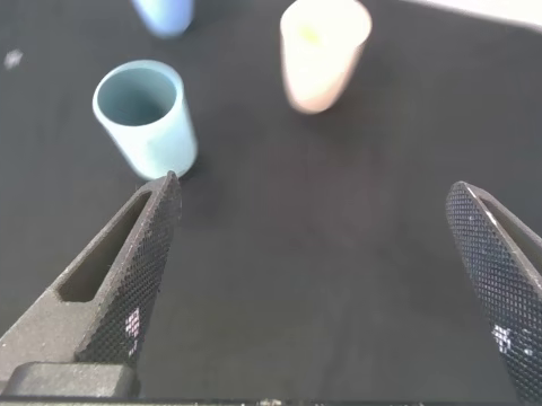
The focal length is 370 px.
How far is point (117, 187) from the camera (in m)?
0.373
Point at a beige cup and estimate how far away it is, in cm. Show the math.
Position in the image: (326, 26)
Opposite edges: (282, 56), (359, 56)
Apparent span = 359 - 282 = 77 px
Actual span ≈ 7.9 cm
Depth = focal length * actual span / apparent span = 370 * 7.9 / 77 = 38.0 cm
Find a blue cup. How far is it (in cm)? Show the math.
Position in the image: (168, 21)
Opposite edges: (141, 19), (192, 19)
Apparent span = 192 - 141 = 51 px
Actual span ≈ 6.2 cm
Depth = focal length * actual span / apparent span = 370 * 6.2 / 51 = 45.0 cm
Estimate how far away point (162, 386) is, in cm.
29.9
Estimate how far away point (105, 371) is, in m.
0.066
